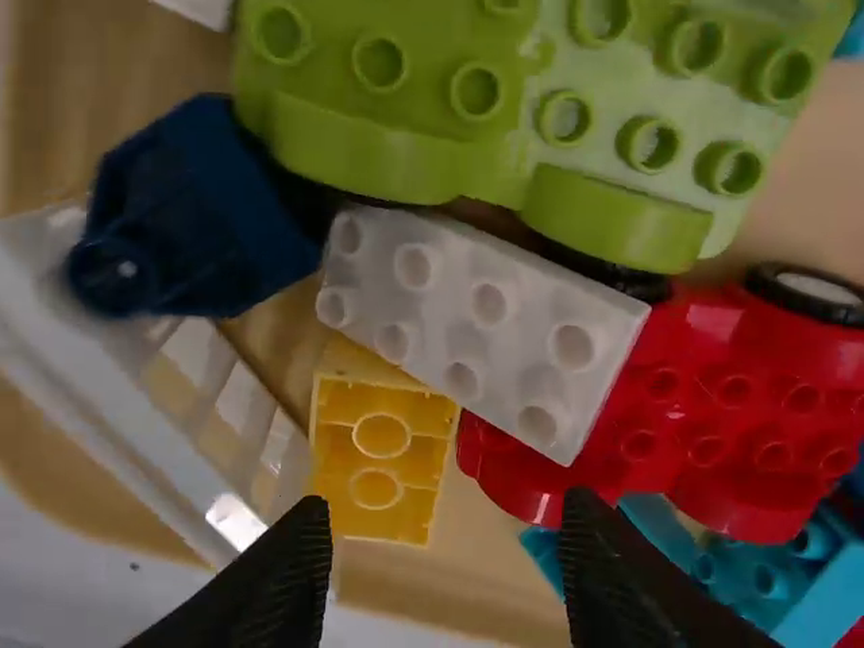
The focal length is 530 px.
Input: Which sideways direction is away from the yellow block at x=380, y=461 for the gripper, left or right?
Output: Right
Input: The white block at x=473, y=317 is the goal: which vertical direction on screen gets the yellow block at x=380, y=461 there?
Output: Up
